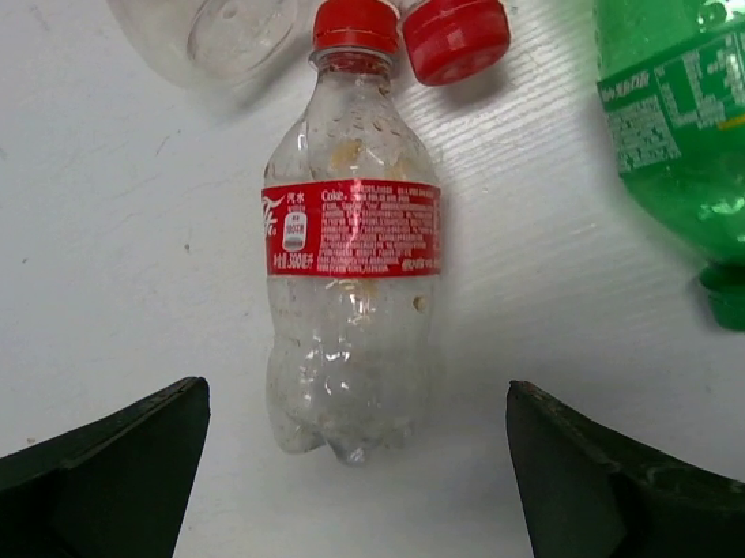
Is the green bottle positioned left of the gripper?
no

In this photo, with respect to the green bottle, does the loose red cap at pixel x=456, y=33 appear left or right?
left

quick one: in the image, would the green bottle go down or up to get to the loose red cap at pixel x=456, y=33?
up

